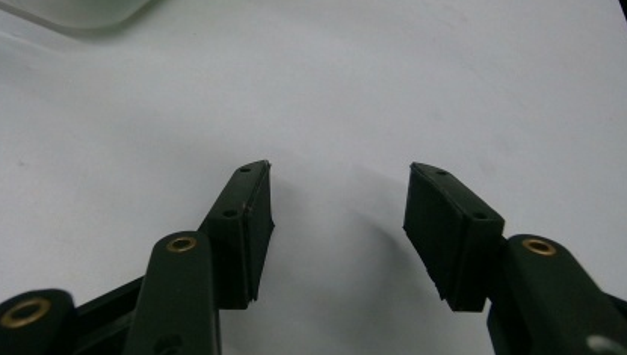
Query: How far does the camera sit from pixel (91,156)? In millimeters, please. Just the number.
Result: 108
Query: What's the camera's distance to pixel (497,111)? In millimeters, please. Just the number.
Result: 161
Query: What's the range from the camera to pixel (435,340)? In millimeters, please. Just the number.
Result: 99
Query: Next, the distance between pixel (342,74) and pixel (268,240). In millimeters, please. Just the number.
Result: 88
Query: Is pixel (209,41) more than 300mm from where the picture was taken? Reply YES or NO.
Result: NO.
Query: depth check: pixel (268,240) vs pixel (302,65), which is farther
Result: pixel (302,65)
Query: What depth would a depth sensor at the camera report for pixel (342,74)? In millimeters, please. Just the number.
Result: 153
